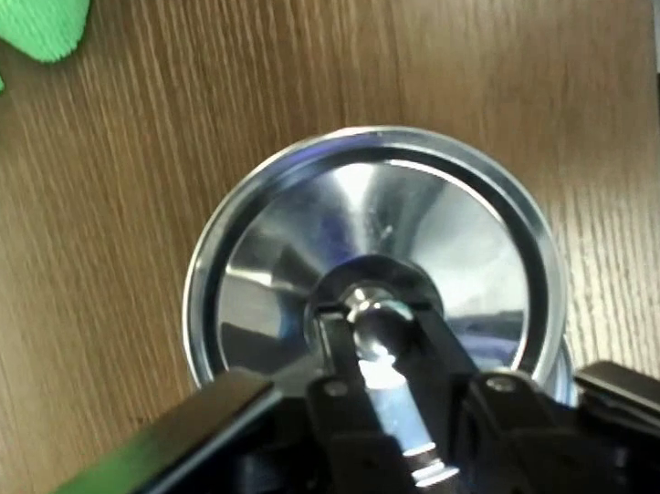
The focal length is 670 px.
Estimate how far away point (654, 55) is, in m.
0.221
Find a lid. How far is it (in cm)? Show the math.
Location: (378, 206)
Endpoints: (193, 256), (558, 255)
Span in the image = sqrt((558 - 193)^2 + (256 - 255)^2) = 365 px
True span: about 9.6 cm
Depth = focal length * true span / span in the image = 670 * 9.6 / 365 = 17.6 cm
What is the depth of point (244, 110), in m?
0.241
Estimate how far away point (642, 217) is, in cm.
23.3
